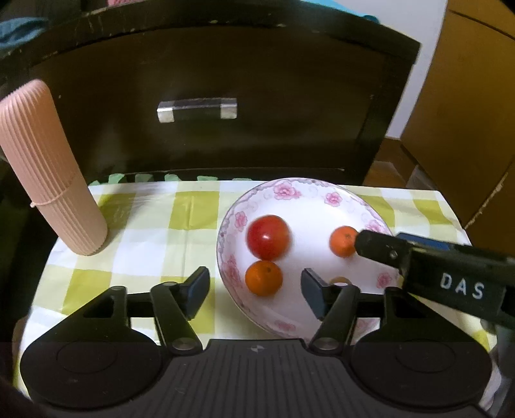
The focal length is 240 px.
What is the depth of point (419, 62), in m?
0.557
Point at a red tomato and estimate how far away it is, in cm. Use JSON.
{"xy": [269, 238], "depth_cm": 21.9}
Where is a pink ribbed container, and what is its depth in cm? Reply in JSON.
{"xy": [58, 202], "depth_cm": 15.9}
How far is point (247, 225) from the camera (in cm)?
25.3
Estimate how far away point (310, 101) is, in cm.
27.2
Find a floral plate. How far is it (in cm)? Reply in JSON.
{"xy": [313, 208], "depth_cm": 27.8}
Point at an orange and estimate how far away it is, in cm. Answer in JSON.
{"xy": [263, 276], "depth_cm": 20.0}
